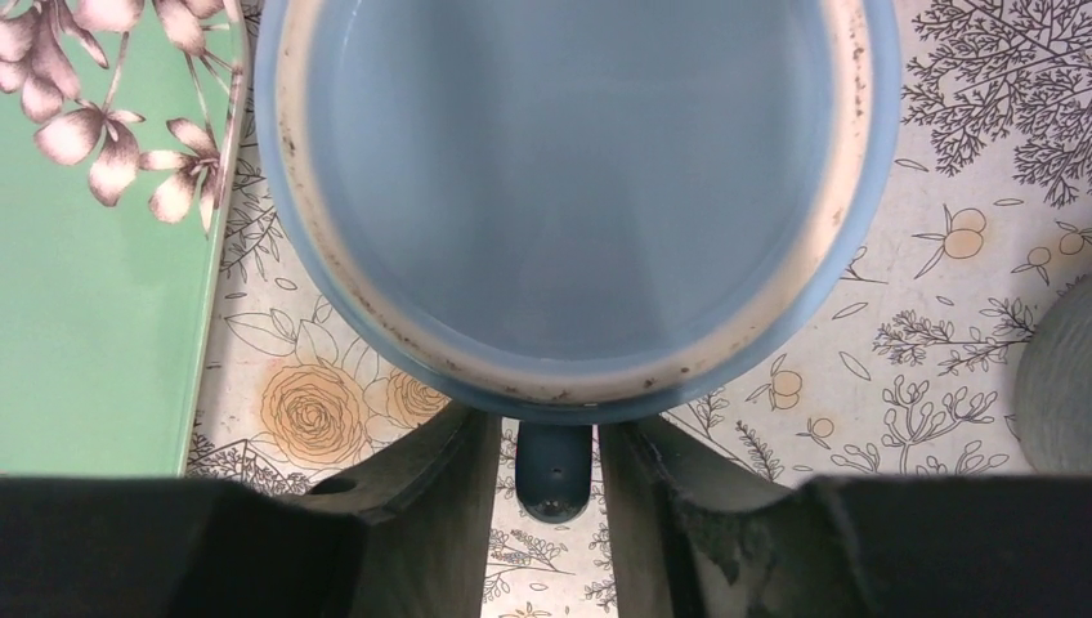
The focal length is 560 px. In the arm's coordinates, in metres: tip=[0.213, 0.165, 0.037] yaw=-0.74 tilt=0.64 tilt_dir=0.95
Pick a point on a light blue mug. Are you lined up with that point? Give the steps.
Light blue mug: at (578, 174)
Spot straight below the gripper: (548, 383)
Error right in the picture ≈ 0.010 m
Error up in the picture ≈ 0.053 m
Picture right, in the arm's axes = (cos(yaw), sin(yaw)) = (cos(-0.74), sin(-0.74)) = (0.738, -0.674)
Picture up, in the arm's axes = (-sin(yaw), cos(yaw)) = (0.674, 0.738)
Move = error right × picture right + error up × picture up = 0.010 × (0.738, -0.674) + 0.053 × (0.674, 0.738) = (0.043, 0.032) m
New position = tip + move = (0.213, 0.165) + (0.043, 0.032) = (0.256, 0.197) m
Distance to move = √(0.043² + 0.032²) = 0.054 m
Lined up (within 0.02 m)? 0.054 ≥ 0.02, so no
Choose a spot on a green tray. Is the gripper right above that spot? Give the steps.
Green tray: at (122, 70)
Spot straight below the gripper: (548, 383)
Error right in the picture ≈ -0.132 m
Error up in the picture ≈ 0.087 m
Picture right, in the arm's axes = (cos(yaw), sin(yaw)) = (cos(-0.74), sin(-0.74)) = (0.738, -0.674)
Picture up, in the arm's axes = (-sin(yaw), cos(yaw)) = (0.674, 0.738)
Move = error right × picture right + error up × picture up = -0.132 × (0.738, -0.674) + 0.087 × (0.674, 0.738) = (-0.039, 0.153) m
New position = tip + move = (0.213, 0.165) + (-0.039, 0.153) = (0.174, 0.318) m
Distance to move = √((-0.039)² + 0.153²) = 0.158 m
Lined up (within 0.02 m)? 0.158 ≥ 0.02, so no
